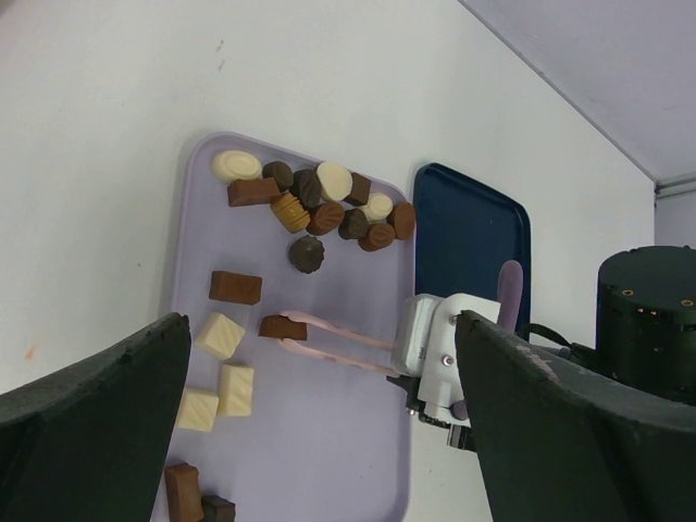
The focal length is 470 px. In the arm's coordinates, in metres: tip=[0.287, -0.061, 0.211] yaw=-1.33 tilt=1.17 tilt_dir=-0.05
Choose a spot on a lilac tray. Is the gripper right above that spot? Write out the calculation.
Lilac tray: at (305, 461)
Going straight down, the gripper lands at: (156, 341)
Gap right in the picture ≈ 0.117 m
Gap up in the picture ≈ -0.089 m
Picture right, in the arm's axes = (cos(yaw), sin(yaw)) = (cos(-1.33), sin(-1.33)) = (0.238, -0.971)
Picture up, in the arm's axes = (-sin(yaw), cos(yaw)) = (0.971, 0.238)
Move = gap right × picture right + gap up × picture up = 0.117 × (0.238, -0.971) + (-0.089) × (0.971, 0.238) = (-0.059, -0.135) m
Goal = tip + move = (0.287, -0.061) + (-0.059, -0.135) = (0.228, -0.196) m
Length of the move = √((-0.059)² + (-0.135)²) = 0.147 m
Lined up (within 0.02 m)? 0.147 ≥ 0.02, so no
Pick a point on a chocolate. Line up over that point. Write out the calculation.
Chocolate: at (327, 214)
Going straight down, the gripper lands at: (156, 341)
Gap right in the picture ≈ 0.126 m
Gap up in the picture ≈ 0.104 m
Picture right, in the arm's axes = (cos(yaw), sin(yaw)) = (cos(-1.33), sin(-1.33)) = (0.238, -0.971)
Picture up, in the arm's axes = (-sin(yaw), cos(yaw)) = (0.971, 0.238)
Move = gap right × picture right + gap up × picture up = 0.126 × (0.238, -0.971) + 0.104 × (0.971, 0.238) = (0.131, -0.098) m
Goal = tip + move = (0.287, -0.061) + (0.131, -0.098) = (0.418, -0.159) m
Length of the move = √(0.131² + (-0.098)²) = 0.164 m
Lined up before moving (within 0.02 m)? 0.164 ≥ 0.02, so no
